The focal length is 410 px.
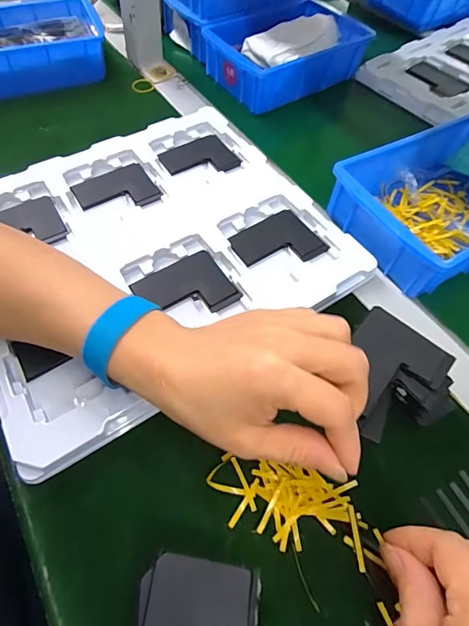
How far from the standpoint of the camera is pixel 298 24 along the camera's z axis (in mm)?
503

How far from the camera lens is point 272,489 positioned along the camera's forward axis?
0.29 metres

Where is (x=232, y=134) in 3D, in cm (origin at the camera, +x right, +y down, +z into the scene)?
(-0.5, -21.7, 45.2)

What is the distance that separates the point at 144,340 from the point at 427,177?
14.85 inches

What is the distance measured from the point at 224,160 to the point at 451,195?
0.25m

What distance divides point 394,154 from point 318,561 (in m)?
0.35

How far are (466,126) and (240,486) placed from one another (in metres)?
0.43

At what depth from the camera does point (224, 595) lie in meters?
0.25

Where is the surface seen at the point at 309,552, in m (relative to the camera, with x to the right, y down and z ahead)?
(0.042, 0.139, 0.281)

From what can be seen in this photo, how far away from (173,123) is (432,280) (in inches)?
12.46

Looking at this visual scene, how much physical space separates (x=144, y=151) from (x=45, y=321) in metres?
0.25

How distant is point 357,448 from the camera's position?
0.23 meters

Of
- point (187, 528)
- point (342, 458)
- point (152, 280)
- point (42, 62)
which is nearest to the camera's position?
point (342, 458)

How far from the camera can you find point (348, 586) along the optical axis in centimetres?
27.7

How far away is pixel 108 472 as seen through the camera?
0.952ft

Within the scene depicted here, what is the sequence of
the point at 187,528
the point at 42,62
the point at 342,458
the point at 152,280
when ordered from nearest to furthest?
the point at 342,458 → the point at 187,528 → the point at 152,280 → the point at 42,62

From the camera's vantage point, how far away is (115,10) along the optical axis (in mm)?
617

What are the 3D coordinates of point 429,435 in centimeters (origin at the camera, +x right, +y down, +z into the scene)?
(13.6, 8.0, 32.3)

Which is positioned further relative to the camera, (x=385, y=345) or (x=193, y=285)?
(x=193, y=285)

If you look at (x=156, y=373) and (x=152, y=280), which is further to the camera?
(x=152, y=280)

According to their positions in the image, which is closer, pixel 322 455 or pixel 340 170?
pixel 322 455

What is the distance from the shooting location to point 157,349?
23.9 centimetres

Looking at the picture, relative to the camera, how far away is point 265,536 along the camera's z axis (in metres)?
0.28
